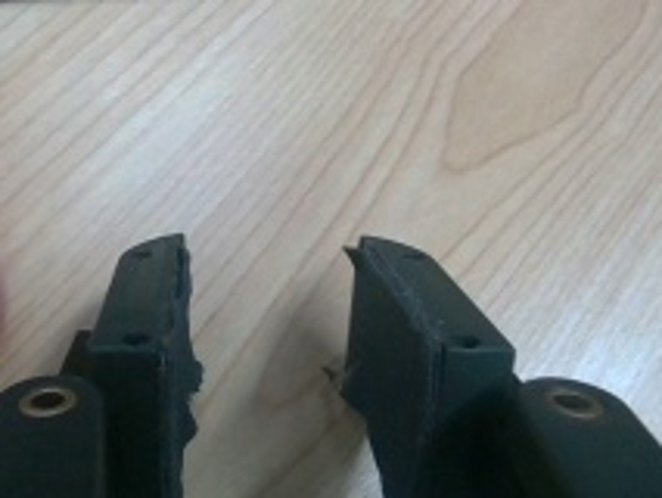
Of point <523, 269> and point <45, 452>, the lower depth value goes to point <45, 452>.
Of point <545, 42> and point <327, 163>, the lower depth value goes to point <327, 163>.
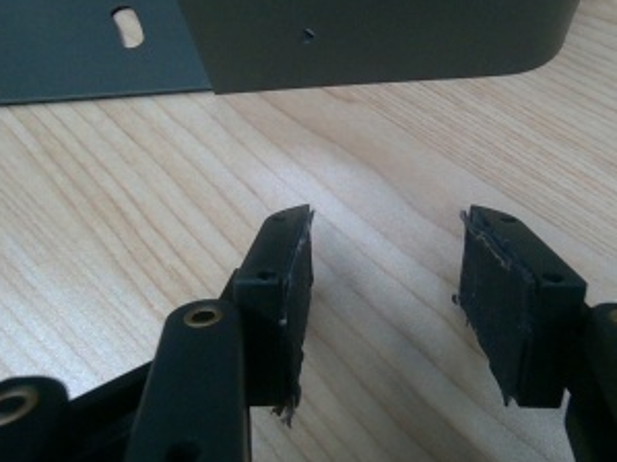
Of point <446, 421> and point <60, 184>, the lower depth value goes to point <446, 421>.
Of point <48, 304> and point <108, 89>, the lower depth value goes to point <48, 304>.
